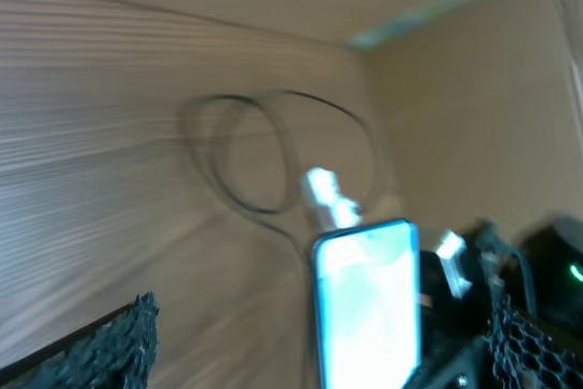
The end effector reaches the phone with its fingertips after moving 2 centimetres right, 8 centimetres down and 5 centimetres forward.
